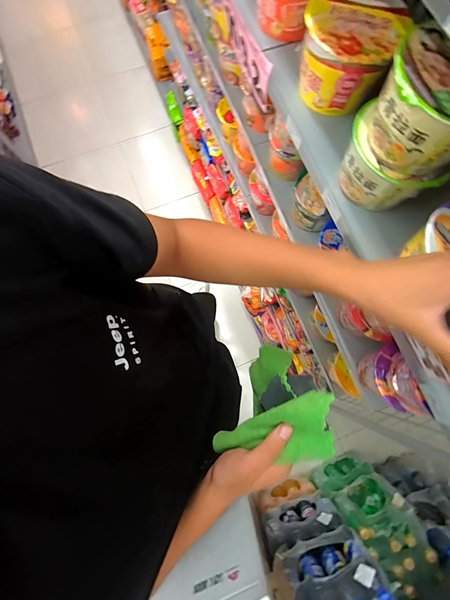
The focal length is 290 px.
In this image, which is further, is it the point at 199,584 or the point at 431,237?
the point at 199,584

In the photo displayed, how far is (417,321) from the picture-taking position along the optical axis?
10.42 inches

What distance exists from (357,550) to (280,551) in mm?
224

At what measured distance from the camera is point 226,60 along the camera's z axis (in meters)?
0.725

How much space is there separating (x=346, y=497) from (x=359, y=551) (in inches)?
12.94

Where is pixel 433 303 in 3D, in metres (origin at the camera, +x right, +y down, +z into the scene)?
(0.185, 0.003, 0.261)

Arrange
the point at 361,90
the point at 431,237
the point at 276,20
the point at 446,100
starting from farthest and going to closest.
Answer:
the point at 276,20 > the point at 361,90 > the point at 431,237 > the point at 446,100

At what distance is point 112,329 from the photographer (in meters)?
0.241

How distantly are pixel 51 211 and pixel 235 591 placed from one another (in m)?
0.887

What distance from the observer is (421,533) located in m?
0.964

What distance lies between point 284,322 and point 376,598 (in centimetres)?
76.1

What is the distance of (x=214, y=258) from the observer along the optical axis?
35.5 cm

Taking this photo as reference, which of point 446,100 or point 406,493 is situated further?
point 406,493

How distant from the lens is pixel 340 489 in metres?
1.197

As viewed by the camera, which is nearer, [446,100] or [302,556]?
[446,100]

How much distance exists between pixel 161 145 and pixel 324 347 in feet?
5.475

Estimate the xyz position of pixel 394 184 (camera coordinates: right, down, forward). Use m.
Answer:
(0.224, -0.154, 0.385)

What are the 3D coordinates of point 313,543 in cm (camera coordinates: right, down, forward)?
(26.3, 72.8, 91.4)

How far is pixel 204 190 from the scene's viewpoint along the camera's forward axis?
4.805 ft

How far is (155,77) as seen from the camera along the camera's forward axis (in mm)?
1695

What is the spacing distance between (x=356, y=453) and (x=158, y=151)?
2.087 meters

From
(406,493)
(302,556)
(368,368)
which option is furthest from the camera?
(406,493)

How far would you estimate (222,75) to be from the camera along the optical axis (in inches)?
30.39
